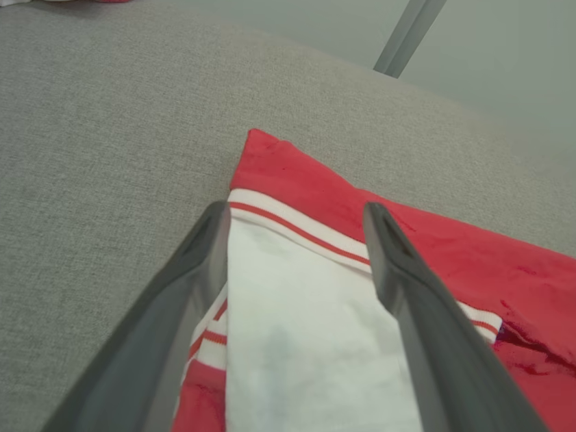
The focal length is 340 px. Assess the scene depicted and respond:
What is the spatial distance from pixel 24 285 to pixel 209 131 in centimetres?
14.2

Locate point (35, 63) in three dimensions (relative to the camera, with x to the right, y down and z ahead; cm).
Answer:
(-17.7, -10.7, 22.1)

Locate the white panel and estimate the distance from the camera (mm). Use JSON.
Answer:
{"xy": [301, 341], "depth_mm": 160}

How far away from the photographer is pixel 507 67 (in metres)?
0.694

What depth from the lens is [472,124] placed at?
1.380 ft

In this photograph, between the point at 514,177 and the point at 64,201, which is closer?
the point at 64,201

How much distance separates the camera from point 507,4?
0.603 m

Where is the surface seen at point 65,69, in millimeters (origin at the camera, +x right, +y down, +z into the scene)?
(-158, -104, 226)

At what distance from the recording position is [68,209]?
0.554ft

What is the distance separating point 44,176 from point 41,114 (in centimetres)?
5.1

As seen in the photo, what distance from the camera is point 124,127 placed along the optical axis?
0.211 metres

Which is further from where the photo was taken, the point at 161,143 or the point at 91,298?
the point at 161,143

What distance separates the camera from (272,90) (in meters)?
0.300

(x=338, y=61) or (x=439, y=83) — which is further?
(x=439, y=83)

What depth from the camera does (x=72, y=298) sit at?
0.492ft

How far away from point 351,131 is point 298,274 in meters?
0.177

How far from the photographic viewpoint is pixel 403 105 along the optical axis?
393 millimetres

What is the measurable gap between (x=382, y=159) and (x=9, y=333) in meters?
0.277
